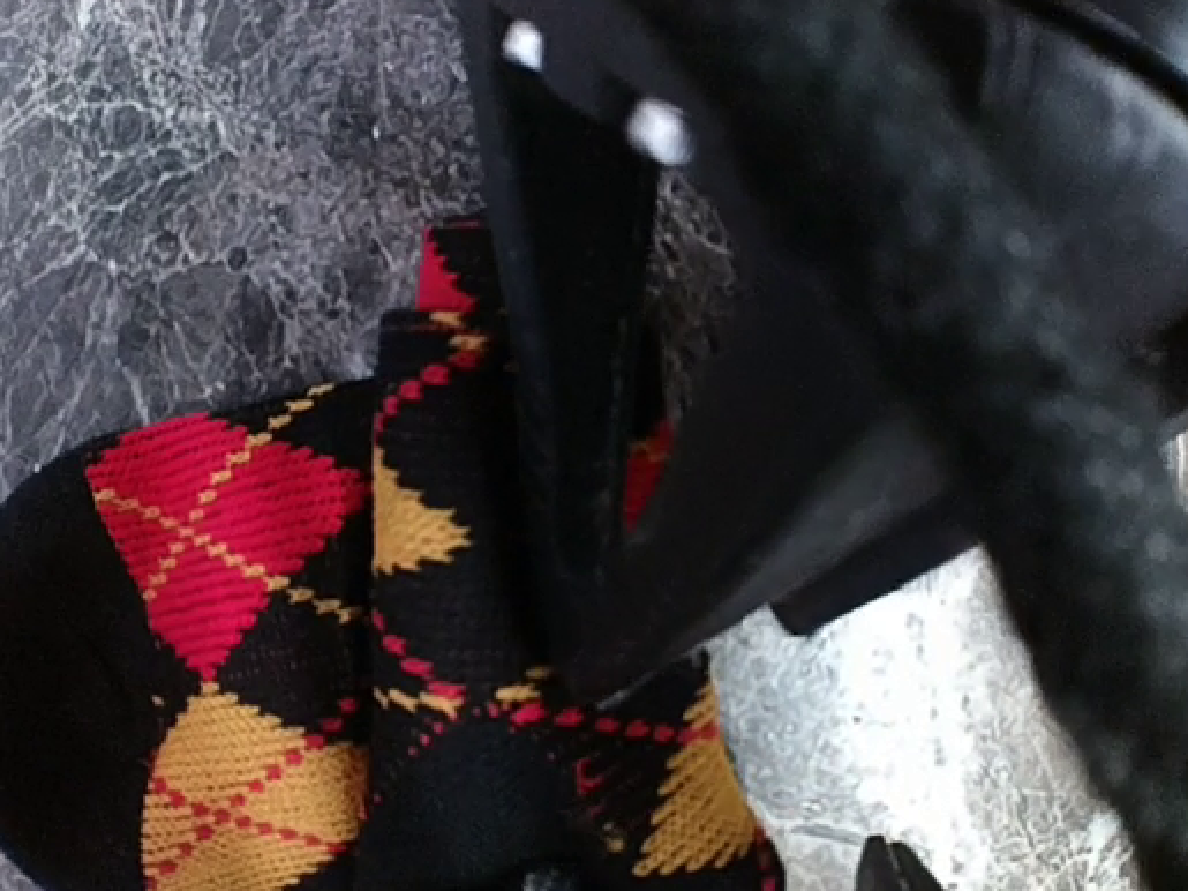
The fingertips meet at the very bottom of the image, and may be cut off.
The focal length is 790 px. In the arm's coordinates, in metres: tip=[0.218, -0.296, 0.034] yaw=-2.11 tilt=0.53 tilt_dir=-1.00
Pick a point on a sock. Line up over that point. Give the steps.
Sock: at (236, 730)
Where the gripper would land: (719, 882)
Gap right in the image ≈ -0.061 m
Gap up in the image ≈ 0.020 m
Image right, in the arm's axes = (cos(yaw), sin(yaw)) = (cos(-2.11), sin(-2.11)) = (-0.513, -0.858)
Image up, in the arm's axes = (-sin(yaw), cos(yaw)) = (0.858, -0.513)
Move = gap right · image right + gap up · image up = -0.061 · (-0.513, -0.858) + 0.020 · (0.858, -0.513) = (0.048, 0.042) m
New position = tip + move = (0.218, -0.296) + (0.048, 0.042) = (0.266, -0.254) m
Distance to move = √(0.048² + 0.042²) = 0.064 m
Already lined up (within 0.02 m)? 0.064 ≥ 0.02, so no
